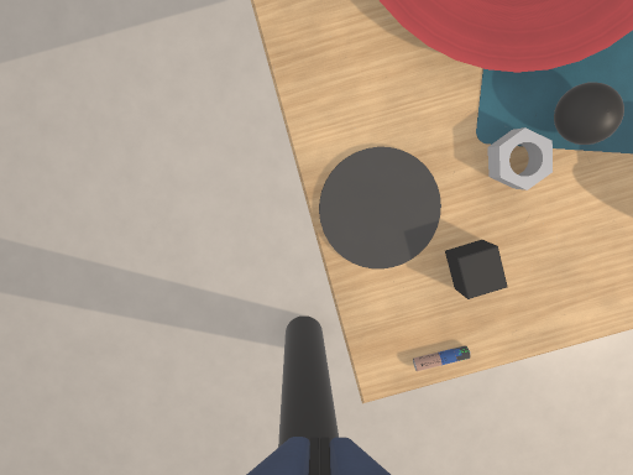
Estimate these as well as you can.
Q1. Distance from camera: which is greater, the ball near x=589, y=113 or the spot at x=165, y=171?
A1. The spot at x=165, y=171.

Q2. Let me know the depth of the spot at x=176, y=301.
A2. 109.3 cm.

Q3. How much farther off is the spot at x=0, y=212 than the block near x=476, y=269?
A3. 70.9 cm.

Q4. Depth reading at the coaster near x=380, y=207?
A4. 35.0 cm.

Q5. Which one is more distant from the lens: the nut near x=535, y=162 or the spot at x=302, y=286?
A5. The spot at x=302, y=286.

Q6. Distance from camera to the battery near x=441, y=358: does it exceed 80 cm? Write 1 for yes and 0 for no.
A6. 0

